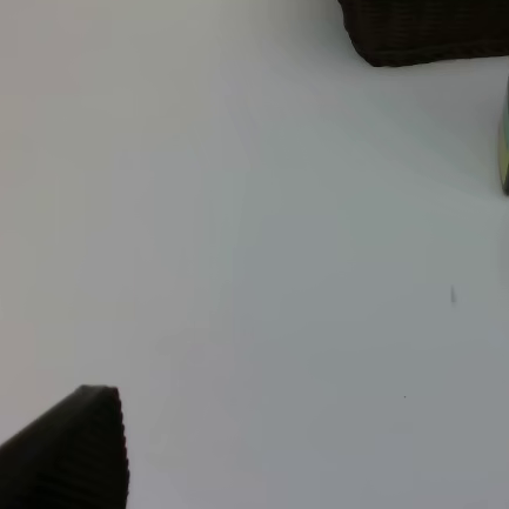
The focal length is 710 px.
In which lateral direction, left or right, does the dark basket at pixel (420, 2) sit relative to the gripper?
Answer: Hmm, right.
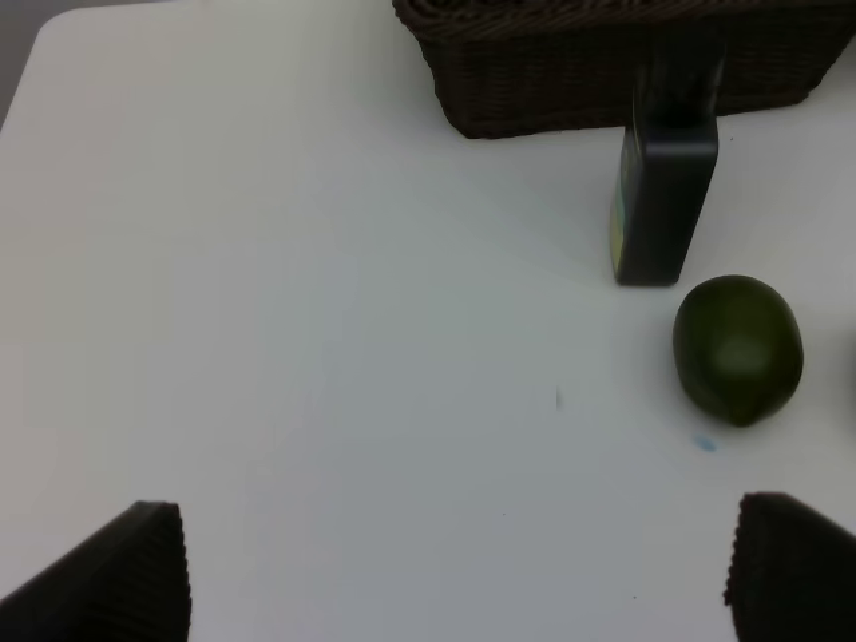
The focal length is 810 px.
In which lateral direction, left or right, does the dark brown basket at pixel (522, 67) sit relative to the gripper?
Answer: Hmm, right.
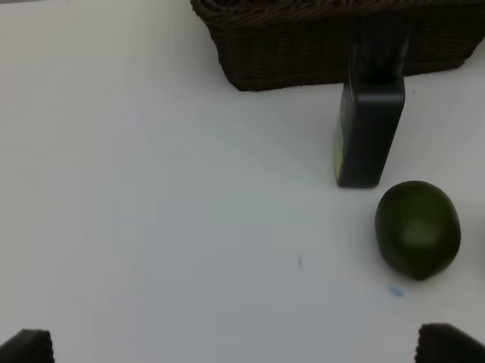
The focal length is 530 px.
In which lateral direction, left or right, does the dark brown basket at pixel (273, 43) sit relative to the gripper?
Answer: Hmm, right.
